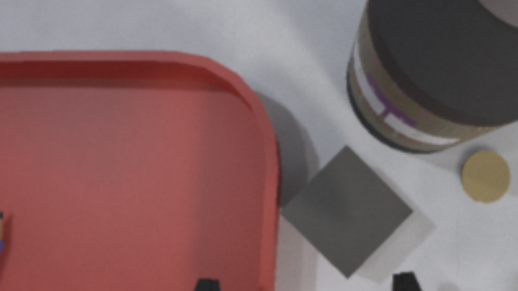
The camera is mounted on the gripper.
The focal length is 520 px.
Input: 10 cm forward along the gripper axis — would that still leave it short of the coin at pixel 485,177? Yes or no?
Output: no
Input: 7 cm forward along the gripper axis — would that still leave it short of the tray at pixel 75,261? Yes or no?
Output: no
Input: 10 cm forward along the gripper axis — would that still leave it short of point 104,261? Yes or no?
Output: no
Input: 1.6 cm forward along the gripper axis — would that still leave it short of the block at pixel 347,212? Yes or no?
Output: yes
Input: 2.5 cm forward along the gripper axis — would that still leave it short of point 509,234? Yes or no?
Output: yes
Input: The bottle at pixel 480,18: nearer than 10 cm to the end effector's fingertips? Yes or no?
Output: yes
